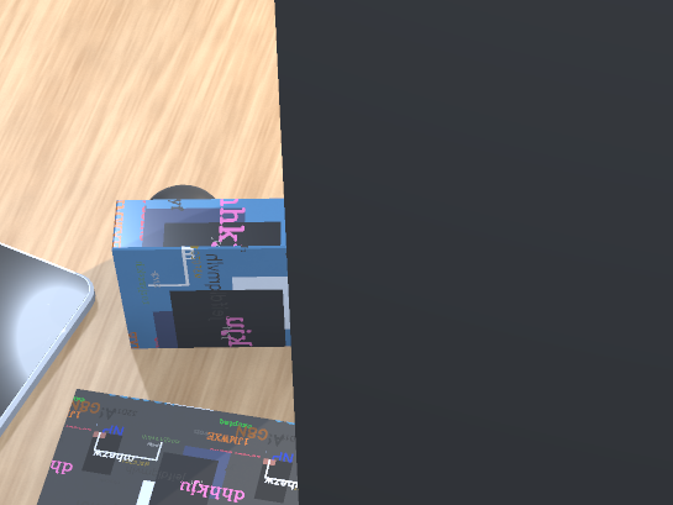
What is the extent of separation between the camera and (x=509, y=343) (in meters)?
0.34

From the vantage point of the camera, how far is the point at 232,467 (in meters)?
0.61

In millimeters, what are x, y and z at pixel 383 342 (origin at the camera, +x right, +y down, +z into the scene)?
(11, 21, 355)

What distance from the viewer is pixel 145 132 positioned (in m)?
0.75

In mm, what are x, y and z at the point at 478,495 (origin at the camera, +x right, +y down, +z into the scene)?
(37, 64, 398)

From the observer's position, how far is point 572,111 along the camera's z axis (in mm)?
279

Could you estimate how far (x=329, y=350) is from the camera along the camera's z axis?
36.4 cm

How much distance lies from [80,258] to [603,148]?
45.1 cm

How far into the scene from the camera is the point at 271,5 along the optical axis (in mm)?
805

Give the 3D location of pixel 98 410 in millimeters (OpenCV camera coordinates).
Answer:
(-98, 65, 628)

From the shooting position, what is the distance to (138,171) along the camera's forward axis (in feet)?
2.41

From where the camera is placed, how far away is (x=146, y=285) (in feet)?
2.08

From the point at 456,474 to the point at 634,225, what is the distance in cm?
11.7

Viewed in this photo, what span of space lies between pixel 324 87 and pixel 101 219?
0.44 metres

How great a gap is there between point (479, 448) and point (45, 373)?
32.6cm

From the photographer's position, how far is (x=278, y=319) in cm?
65.5
